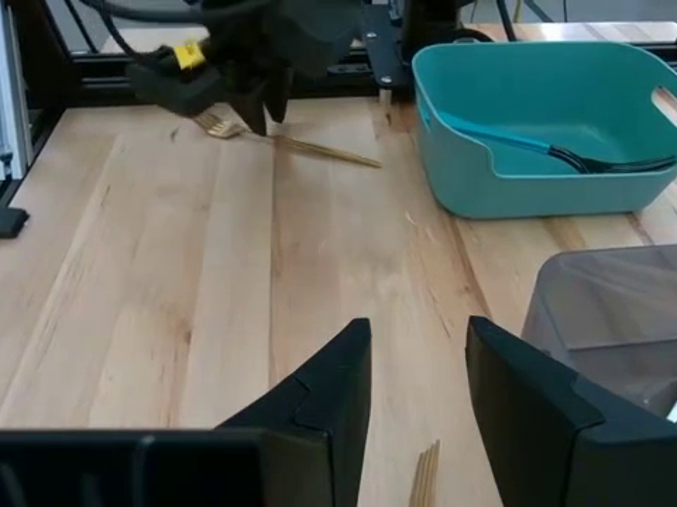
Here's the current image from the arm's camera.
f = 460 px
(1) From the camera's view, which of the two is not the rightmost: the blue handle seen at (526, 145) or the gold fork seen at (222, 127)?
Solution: the gold fork
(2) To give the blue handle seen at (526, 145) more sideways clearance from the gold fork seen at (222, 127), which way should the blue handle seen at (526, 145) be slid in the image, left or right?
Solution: right
